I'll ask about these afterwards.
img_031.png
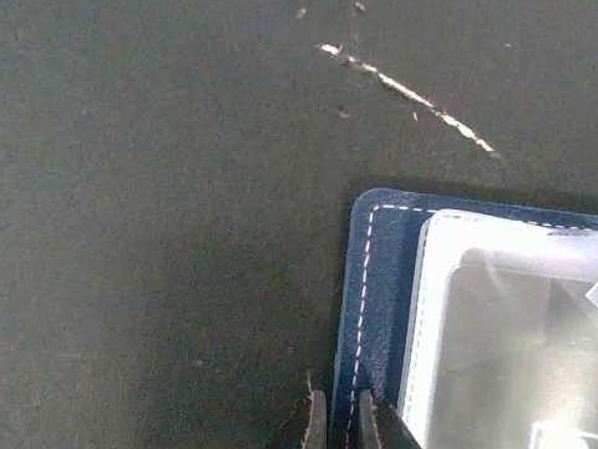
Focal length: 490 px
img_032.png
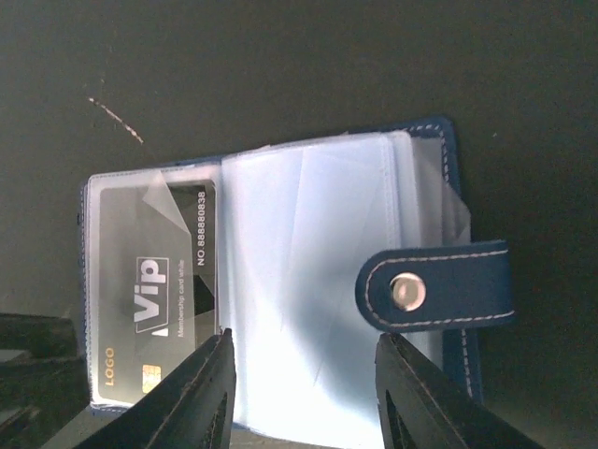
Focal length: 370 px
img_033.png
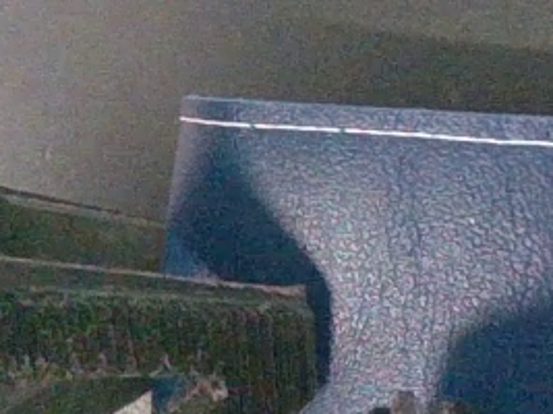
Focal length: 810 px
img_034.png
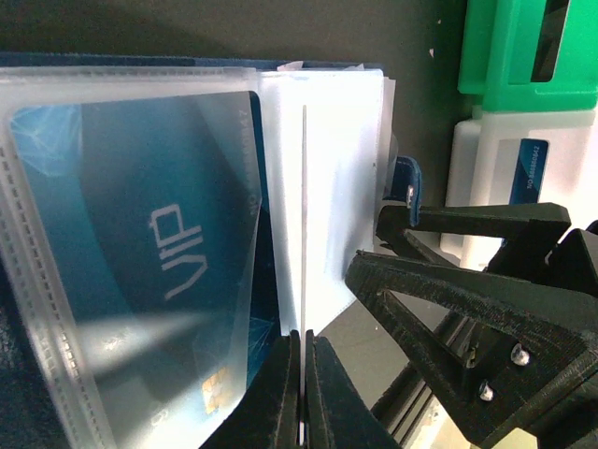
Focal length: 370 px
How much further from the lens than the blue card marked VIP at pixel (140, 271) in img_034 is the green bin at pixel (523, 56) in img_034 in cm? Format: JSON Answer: {"estimate_cm": 13.7}
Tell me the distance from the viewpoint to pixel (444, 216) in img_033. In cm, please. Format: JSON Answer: {"estimate_cm": 9.9}
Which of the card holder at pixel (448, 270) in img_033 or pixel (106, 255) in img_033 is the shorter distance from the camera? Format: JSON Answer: {"estimate": "card holder at pixel (448, 270) in img_033"}
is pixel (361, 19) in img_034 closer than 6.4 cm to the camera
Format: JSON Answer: {"estimate": false}
